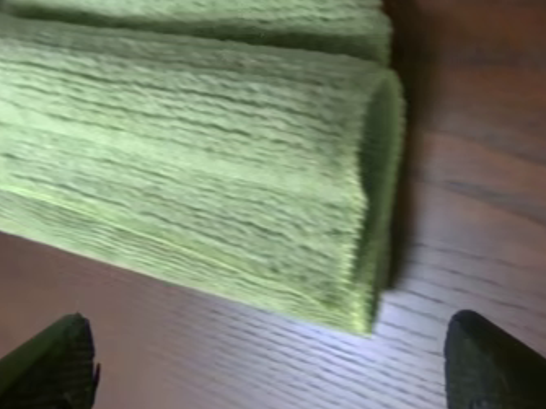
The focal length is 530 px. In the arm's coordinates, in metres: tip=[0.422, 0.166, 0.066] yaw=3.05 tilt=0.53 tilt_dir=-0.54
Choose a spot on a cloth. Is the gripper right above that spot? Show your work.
Cloth: pixel (181, 155)
Going straight down, the gripper lands at: (361, 251)
Gap right in the picture ≈ -0.054 m
Gap up in the picture ≈ 0.022 m
Picture right, in the arm's axes = (cos(yaw), sin(yaw)) = (cos(3.05), sin(3.05)) = (-0.996, 0.091)
Picture up, in the arm's axes = (-sin(yaw), cos(yaw)) = (-0.091, -0.996)
Move = gap right × picture right + gap up × picture up = -0.054 × (-0.996, 0.091) + 0.022 × (-0.091, -0.996) = (0.052, -0.027) m
Goal = tip + move = (0.422, 0.166) + (0.052, -0.027) = (0.474, 0.139) m
Distance to move = √(0.052² + (-0.027)²) = 0.059 m
Lined up (within 0.02 m)? 0.059 ≥ 0.02, so no
